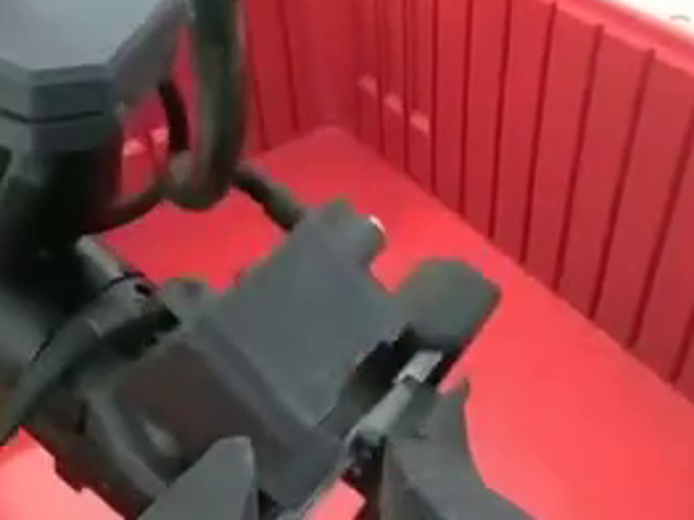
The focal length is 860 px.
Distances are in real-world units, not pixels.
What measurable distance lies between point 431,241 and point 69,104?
0.407m

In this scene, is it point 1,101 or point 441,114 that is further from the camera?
point 441,114

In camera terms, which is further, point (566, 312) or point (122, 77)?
point (566, 312)

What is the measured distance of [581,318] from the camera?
1.635ft

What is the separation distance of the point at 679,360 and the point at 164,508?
0.408 meters

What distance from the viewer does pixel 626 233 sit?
445mm

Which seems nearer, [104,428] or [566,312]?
[104,428]

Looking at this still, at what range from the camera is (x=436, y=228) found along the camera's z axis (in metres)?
0.569

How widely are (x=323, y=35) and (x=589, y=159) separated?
0.781ft

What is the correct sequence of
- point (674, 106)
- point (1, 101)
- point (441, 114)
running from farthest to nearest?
1. point (441, 114)
2. point (674, 106)
3. point (1, 101)

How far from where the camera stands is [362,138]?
0.645 m

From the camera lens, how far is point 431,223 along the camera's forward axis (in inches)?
22.61

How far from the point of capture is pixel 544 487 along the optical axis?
0.419 m

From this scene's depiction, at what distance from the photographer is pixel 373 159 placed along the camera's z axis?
0.630 metres

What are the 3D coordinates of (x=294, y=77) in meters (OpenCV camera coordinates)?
(-0.040, -0.130, 0.629)

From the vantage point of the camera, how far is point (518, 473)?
1.394 feet

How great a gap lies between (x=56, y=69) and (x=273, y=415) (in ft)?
0.291

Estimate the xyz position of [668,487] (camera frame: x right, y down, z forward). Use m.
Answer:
(0.149, 0.107, 0.415)

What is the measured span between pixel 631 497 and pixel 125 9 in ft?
1.093

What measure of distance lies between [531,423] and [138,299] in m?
0.285

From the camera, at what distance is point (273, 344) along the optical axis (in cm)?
19.9

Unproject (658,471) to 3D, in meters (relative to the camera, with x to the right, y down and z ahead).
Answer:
(0.146, 0.101, 0.421)

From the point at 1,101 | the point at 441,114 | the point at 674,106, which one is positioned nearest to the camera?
the point at 1,101
